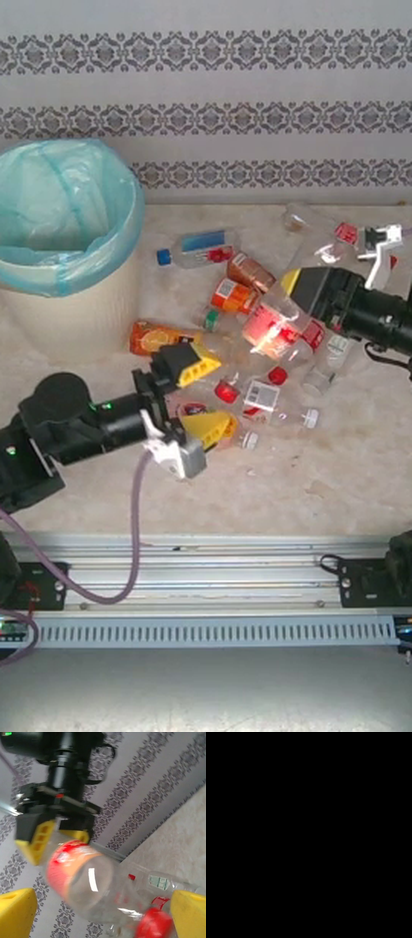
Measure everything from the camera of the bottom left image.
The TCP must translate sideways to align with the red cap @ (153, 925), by 3.5 centimetres to the right.
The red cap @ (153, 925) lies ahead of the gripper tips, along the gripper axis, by 0.9 centimetres.
